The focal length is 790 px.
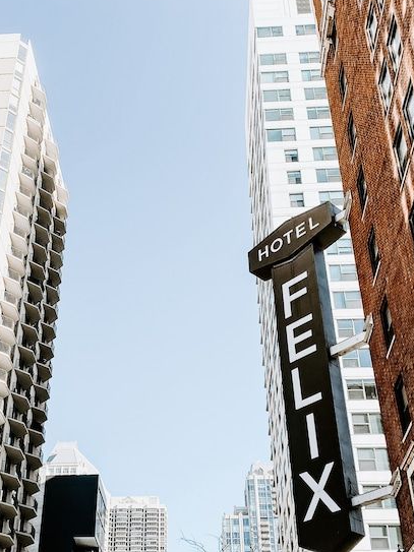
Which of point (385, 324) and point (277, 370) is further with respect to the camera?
point (277, 370)

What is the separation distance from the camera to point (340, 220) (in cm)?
2009

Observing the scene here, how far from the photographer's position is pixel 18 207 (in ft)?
260

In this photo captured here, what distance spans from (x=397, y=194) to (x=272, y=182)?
51.6 metres

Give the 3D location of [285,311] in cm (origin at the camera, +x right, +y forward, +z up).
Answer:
(192, 1958, -89)

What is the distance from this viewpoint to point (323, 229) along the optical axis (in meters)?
19.9

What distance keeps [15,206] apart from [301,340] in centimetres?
6403

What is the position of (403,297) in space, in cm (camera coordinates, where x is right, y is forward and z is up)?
(618, 2541, -70)

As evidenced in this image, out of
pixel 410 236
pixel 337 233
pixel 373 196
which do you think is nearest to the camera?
pixel 337 233

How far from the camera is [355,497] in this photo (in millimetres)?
15757

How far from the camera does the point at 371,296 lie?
1178 inches

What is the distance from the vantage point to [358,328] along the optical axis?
62.4m

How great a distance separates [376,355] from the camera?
29105 millimetres

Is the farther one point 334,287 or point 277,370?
point 277,370

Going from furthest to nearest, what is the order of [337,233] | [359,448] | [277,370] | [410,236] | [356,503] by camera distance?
[277,370], [359,448], [410,236], [337,233], [356,503]

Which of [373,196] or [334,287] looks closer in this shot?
[373,196]

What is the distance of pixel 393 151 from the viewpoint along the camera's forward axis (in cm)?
2624

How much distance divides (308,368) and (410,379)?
8.08 m

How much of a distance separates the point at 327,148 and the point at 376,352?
53179mm

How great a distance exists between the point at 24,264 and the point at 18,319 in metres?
6.61

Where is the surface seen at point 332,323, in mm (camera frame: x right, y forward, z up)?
(2888, 18487, -1124)

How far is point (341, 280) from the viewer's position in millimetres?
66030

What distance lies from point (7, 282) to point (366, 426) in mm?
34965
